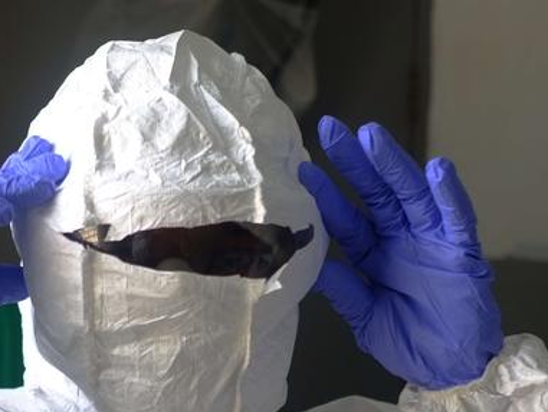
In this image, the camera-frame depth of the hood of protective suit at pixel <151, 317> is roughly 4.1 ft.
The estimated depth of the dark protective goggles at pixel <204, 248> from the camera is 4.2 ft.
